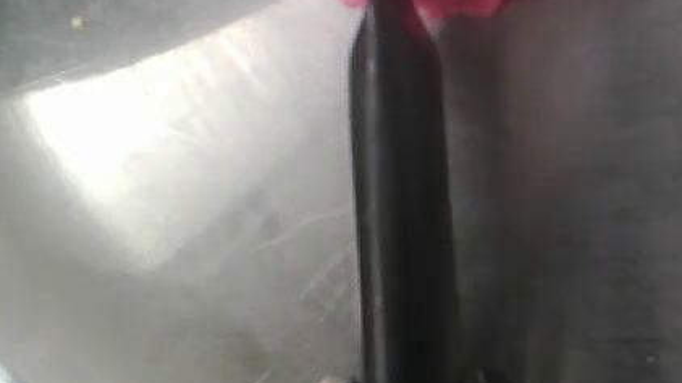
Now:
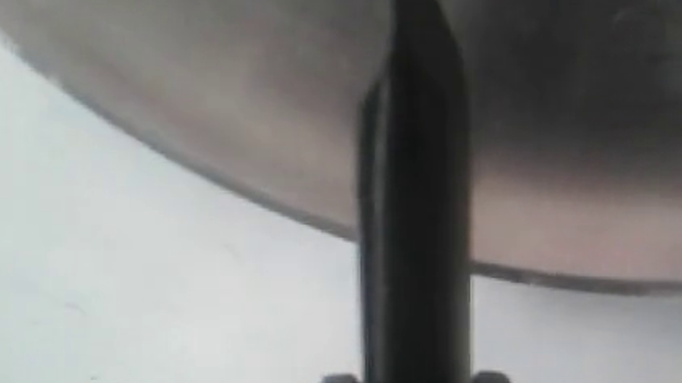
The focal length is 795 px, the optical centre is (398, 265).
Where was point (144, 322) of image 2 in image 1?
out of view
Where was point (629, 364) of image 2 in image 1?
out of view
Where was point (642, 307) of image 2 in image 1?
out of view
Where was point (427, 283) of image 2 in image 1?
moved
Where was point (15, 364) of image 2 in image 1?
out of view
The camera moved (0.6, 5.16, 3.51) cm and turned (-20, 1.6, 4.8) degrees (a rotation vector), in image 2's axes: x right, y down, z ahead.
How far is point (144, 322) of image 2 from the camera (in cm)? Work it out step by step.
In image 1: out of view, so can't triangulate
Estimated depth ≈ 17.9 cm
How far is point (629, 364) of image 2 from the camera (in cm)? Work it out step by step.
In image 1: out of view, so can't triangulate
Estimated depth ≈ 15.0 cm
